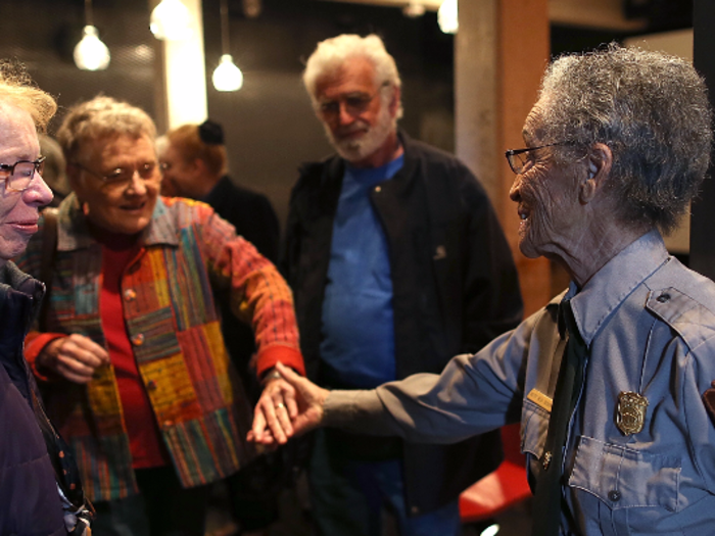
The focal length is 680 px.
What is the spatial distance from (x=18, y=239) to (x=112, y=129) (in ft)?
2.45

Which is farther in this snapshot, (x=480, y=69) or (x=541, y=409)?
(x=480, y=69)

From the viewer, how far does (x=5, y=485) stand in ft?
3.81

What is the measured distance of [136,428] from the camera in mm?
2025

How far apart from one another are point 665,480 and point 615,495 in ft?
0.30

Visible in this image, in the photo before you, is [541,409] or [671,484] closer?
[671,484]

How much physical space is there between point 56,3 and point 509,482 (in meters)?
3.00

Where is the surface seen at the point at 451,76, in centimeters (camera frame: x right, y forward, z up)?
(59, 427, 120)

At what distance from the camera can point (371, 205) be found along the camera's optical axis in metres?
2.51

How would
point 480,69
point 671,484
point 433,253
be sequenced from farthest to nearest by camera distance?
1. point 480,69
2. point 433,253
3. point 671,484

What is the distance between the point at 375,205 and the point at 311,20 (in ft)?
6.40

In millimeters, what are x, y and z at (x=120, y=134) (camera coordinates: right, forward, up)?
(-691, 1986, 389)

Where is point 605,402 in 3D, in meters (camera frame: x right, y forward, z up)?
(0.46, 1.26, -0.25)

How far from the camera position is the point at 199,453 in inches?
80.3

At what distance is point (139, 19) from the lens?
348 centimetres

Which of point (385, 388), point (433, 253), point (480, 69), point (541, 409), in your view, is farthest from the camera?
point (480, 69)

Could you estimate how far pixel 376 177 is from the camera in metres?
2.57

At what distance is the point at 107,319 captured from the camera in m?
2.00

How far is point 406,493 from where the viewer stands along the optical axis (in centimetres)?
235

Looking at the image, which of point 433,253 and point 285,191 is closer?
point 433,253

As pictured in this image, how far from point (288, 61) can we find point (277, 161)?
57 cm

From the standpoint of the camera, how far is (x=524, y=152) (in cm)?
143

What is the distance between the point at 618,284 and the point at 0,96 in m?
1.23
